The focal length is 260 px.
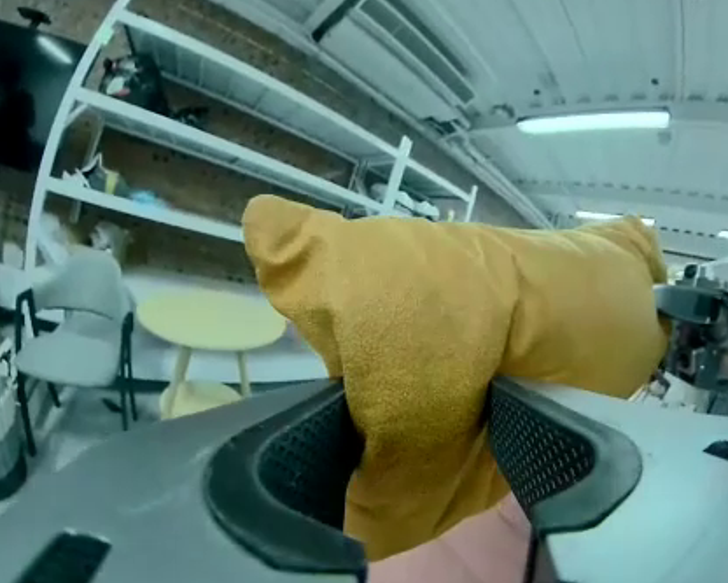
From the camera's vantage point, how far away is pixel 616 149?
1798mm

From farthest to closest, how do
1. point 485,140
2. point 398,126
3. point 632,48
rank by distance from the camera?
1. point 485,140
2. point 398,126
3. point 632,48

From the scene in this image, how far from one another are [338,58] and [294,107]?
841 millimetres

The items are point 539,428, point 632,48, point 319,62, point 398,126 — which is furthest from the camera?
point 398,126

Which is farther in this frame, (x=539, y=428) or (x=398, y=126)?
(x=398, y=126)

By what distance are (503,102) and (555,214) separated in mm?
3656

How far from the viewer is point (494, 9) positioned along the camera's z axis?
1.017m

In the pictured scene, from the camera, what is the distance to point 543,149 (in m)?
2.502

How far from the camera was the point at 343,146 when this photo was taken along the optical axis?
6.552 ft

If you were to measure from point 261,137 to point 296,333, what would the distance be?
166.1 cm

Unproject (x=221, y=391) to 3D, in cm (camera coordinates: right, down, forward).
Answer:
(-71.4, 50.1, 128.3)

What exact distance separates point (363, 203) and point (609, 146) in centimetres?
276.9

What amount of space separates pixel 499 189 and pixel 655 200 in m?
2.335

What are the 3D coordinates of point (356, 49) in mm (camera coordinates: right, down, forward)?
(-152, -1846, 1582)

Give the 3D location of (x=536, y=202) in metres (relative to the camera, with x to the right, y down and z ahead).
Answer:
(3.272, -1.672, 4.190)

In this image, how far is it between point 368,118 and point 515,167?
2.485m

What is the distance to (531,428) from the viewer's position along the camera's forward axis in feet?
0.227

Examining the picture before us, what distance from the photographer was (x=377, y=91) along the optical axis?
2043mm

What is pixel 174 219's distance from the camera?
3.998 ft

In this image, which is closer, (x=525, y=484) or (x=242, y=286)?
(x=525, y=484)

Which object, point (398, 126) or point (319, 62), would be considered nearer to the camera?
point (319, 62)

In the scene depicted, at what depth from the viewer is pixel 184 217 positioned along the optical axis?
124.8 cm

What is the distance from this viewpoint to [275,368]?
1899 mm
